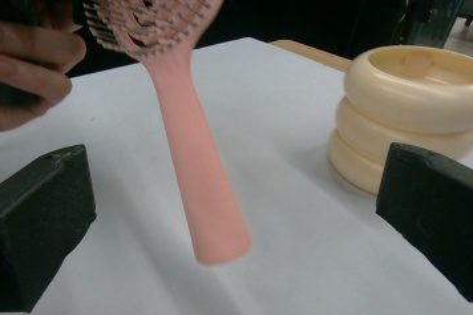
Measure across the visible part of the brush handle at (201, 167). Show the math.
Real size: about 10.1 cm
Edges: (173, 58), (226, 261)
Size in pixels = sqrt((226 - 173)^2 + (261 - 58)^2) = 210 px
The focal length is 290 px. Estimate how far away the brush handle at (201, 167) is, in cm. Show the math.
Depth = focal length * real size / size in pixels = 290 * 10.1 / 210 = 13.9 cm
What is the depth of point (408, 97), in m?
0.186
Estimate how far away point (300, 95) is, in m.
0.394
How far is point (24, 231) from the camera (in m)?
0.060
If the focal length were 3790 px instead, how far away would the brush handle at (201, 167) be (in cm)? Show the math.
Depth = focal length * real size / size in pixels = 3790 * 10.1 / 210 = 182.3 cm
